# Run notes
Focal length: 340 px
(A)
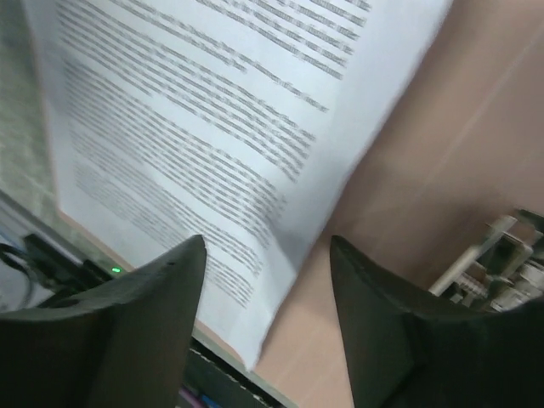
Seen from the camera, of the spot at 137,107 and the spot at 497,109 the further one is the spot at 137,107.
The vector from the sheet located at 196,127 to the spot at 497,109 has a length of 5 inches.
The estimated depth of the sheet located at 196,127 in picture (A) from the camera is 6 inches.
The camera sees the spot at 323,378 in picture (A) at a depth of 8 inches.
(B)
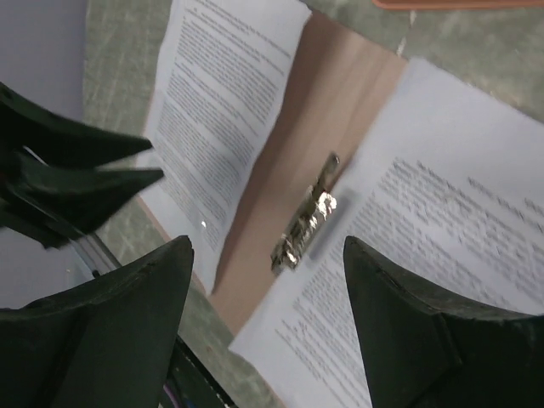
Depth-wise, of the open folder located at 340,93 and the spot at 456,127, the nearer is the spot at 456,127.
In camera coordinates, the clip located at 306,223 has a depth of 11 inches.
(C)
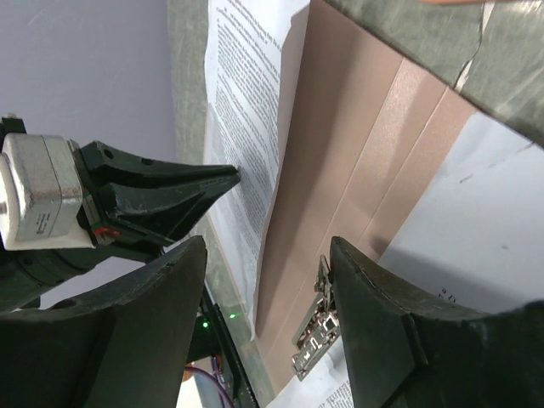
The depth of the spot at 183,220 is 11 inches.
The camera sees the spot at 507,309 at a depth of 4 inches.
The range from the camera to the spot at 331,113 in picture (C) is 6 inches.
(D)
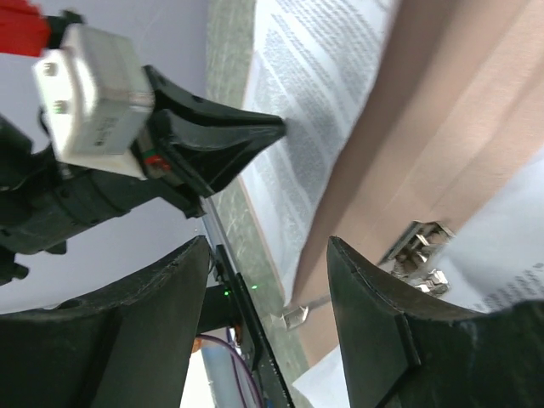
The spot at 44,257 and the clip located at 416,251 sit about 29 inches from each other.
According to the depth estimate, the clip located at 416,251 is 6 inches from the camera.
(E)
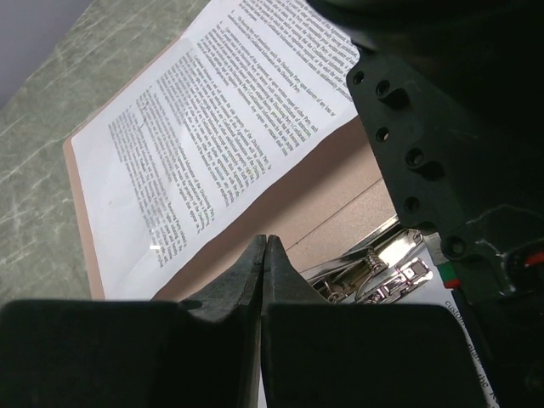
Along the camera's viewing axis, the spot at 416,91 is 3 inches out.
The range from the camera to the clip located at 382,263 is 6 inches.
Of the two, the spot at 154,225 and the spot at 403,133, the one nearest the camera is the spot at 403,133.
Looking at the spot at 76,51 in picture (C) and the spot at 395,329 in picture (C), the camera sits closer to the spot at 395,329 in picture (C).
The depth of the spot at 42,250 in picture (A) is 13 inches.
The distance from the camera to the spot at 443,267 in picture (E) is 3 inches.
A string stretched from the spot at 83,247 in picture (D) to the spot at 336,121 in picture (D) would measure 26 inches.
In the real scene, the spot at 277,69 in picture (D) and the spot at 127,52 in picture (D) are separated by 6 inches, point to point.
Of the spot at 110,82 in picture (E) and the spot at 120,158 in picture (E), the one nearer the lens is the spot at 120,158 in picture (E).
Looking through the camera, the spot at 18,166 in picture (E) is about 14 inches away.
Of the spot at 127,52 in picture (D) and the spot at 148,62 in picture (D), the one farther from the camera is the spot at 148,62 in picture (D).
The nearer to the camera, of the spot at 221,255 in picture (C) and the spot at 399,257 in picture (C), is the spot at 399,257 in picture (C).
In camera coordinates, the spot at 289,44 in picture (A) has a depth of 5 inches.
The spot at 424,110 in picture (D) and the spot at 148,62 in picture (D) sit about 20 inches from each other.
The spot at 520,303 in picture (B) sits 7 inches from the camera.
